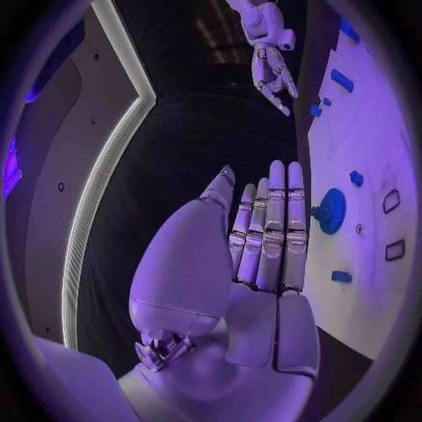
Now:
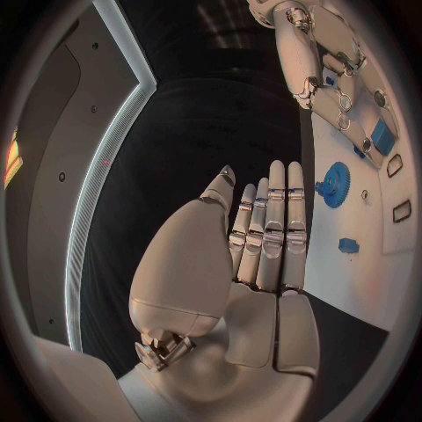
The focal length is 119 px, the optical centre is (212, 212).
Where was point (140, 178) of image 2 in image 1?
[138, 192]
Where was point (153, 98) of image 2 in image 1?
[152, 111]
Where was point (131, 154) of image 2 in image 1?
[130, 167]
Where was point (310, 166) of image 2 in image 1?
[307, 187]
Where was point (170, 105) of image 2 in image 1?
[169, 120]
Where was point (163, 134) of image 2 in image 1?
[162, 149]
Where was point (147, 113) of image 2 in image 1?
[146, 126]
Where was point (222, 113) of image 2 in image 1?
[220, 129]
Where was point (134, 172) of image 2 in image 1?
[132, 186]
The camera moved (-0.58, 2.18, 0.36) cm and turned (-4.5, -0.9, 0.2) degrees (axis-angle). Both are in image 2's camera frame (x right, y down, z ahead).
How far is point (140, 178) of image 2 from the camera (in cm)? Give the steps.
Same point in image 1: (138, 192)
Lens distortion: too large to triangulate
Estimated depth ≈ 73.4 cm
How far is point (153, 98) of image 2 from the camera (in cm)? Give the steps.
Same point in image 1: (152, 111)
Lens distortion: too large to triangulate
Estimated depth ≈ 98.2 cm
